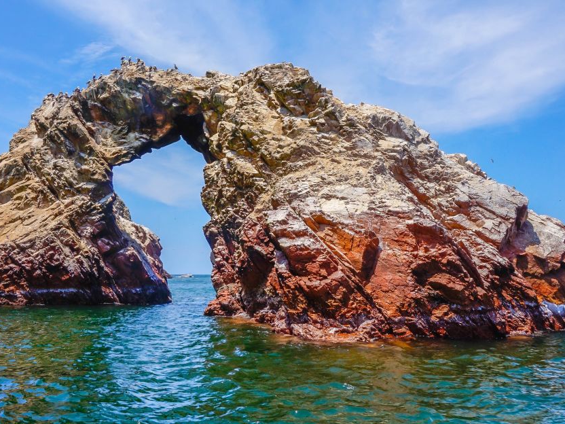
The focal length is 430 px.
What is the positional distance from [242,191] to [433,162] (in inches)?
415

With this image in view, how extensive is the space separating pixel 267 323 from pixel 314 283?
221 inches

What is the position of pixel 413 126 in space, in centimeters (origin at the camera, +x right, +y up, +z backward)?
(723, 472, -2388)

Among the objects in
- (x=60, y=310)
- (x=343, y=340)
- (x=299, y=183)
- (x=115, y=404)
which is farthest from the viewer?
(x=60, y=310)

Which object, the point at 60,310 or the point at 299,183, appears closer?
the point at 299,183

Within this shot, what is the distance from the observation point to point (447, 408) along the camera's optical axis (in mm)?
8748

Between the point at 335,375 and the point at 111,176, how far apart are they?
27.0 meters

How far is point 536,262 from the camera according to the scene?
2013 cm

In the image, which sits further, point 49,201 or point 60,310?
point 49,201

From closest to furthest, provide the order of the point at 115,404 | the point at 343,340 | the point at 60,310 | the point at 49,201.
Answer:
1. the point at 115,404
2. the point at 343,340
3. the point at 60,310
4. the point at 49,201

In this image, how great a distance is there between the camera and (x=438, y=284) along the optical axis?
648 inches

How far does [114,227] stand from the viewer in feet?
105

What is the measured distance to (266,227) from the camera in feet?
66.6

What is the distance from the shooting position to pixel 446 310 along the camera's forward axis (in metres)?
16.4

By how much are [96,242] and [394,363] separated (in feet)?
81.4

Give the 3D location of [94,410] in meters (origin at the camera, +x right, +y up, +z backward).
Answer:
(-3.79, -3.98, -8.51)

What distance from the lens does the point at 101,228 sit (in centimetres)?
3072

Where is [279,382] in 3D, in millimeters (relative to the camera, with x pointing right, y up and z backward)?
(-77, -4156, -10416)

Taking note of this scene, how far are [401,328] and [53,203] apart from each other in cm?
2571

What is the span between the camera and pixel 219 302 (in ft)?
88.1

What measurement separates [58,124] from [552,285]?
3282cm

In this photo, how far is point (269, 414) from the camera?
8.38 meters
